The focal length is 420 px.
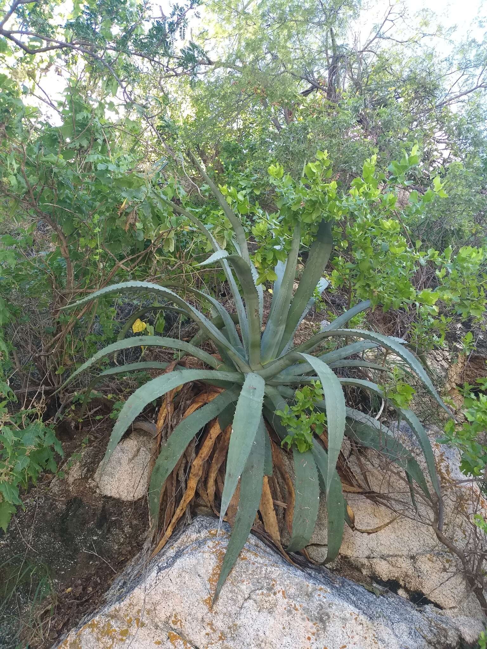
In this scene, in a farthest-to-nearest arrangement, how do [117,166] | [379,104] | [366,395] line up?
[379,104], [366,395], [117,166]

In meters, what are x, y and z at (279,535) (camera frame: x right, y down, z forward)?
(0.16, 0.91, 1.81)

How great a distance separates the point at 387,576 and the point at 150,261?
70.2 inches

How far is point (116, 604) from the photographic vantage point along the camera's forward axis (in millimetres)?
1445

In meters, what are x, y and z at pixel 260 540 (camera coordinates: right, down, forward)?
(0.07, 0.88, 1.71)

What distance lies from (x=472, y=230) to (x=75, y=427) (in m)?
2.72

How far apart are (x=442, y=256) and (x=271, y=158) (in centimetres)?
160

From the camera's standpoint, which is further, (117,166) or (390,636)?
(117,166)

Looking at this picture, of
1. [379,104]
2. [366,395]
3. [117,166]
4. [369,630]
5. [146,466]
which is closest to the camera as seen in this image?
[369,630]

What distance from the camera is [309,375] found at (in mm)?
1918

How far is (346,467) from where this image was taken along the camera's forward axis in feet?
6.72

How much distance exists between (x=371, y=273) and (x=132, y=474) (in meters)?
1.47

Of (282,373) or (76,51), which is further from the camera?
(76,51)

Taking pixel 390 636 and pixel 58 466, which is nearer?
pixel 390 636

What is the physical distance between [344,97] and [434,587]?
11.0 feet

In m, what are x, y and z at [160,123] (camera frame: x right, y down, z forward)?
(-0.58, -1.42, 2.98)

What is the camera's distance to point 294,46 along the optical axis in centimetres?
376

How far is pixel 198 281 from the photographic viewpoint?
2.48m

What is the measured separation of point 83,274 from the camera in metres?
2.13

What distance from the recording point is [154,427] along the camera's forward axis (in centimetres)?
215

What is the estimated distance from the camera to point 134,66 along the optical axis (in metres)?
2.25

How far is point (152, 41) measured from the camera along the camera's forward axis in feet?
7.11

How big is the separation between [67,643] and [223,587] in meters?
0.53
